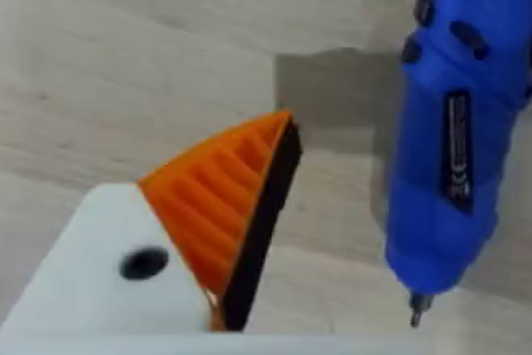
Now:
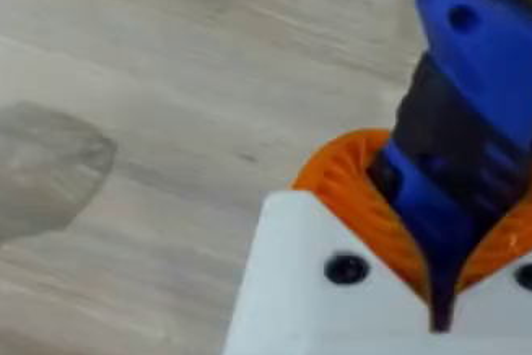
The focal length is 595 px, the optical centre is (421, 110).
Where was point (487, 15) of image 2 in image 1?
moved
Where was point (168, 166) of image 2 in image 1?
out of view
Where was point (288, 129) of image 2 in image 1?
out of view
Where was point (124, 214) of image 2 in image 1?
out of view
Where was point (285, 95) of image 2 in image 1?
out of view
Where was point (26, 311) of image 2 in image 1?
out of view
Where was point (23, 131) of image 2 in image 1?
out of view
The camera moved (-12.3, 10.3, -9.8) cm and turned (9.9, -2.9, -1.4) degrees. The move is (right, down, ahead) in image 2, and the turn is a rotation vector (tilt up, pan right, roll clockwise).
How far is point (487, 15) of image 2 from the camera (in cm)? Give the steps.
In image 1: it moved, so can't triangulate
Depth ≈ 16.6 cm
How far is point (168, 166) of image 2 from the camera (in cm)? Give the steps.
In image 1: out of view, so can't triangulate
Depth ≈ 39.1 cm
